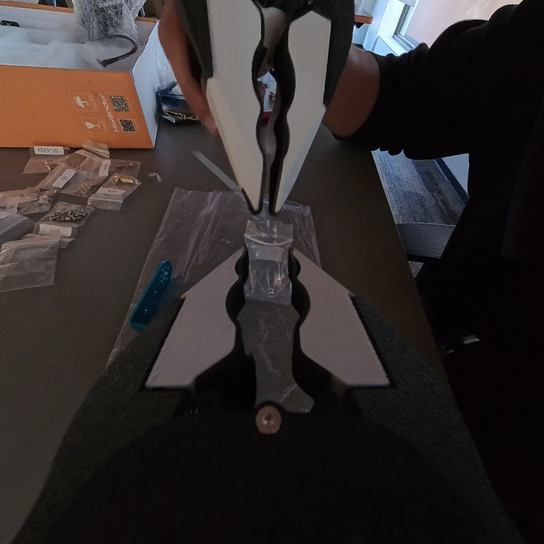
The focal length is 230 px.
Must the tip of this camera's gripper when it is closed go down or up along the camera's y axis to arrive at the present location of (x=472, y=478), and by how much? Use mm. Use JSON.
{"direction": "down", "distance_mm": 56}

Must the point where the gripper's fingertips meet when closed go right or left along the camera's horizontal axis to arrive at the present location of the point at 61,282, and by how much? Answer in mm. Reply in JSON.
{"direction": "left", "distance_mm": 184}

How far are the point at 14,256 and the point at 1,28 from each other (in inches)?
17.78

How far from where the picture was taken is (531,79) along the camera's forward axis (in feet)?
0.736

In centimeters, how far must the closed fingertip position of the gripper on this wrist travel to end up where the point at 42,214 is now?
26.1

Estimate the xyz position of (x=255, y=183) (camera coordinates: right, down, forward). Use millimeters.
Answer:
(-9, -48, 123)

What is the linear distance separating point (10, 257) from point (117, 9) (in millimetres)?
447

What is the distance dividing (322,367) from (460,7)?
12.384 feet

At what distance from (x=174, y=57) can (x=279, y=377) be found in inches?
8.64

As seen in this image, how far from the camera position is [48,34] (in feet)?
1.233

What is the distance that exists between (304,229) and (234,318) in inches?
8.08

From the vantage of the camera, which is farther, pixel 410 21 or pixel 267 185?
pixel 410 21

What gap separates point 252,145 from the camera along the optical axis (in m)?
0.116

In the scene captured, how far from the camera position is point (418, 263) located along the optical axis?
1.297 m

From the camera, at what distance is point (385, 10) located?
350.8 centimetres

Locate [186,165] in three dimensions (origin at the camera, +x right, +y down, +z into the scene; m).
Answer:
(-0.120, -0.149, 0.319)

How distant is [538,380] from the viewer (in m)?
0.182

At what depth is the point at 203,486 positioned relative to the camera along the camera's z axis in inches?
1.66

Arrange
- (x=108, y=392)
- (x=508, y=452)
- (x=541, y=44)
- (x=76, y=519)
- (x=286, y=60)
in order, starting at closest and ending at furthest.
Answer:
(x=76, y=519)
(x=108, y=392)
(x=286, y=60)
(x=508, y=452)
(x=541, y=44)

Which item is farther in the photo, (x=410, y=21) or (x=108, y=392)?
(x=410, y=21)

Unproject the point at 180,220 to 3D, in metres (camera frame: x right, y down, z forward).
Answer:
(-0.103, -0.058, 0.258)

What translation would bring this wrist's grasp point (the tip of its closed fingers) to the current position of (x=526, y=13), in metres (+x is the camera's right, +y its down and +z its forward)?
(0.243, -0.232, 0.065)

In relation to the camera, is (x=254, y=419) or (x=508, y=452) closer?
(x=254, y=419)

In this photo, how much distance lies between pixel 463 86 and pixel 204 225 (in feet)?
1.103

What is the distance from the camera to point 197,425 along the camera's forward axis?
0.050m

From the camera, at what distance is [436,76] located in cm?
27.3

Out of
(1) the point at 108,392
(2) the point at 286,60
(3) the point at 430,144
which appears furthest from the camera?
(3) the point at 430,144
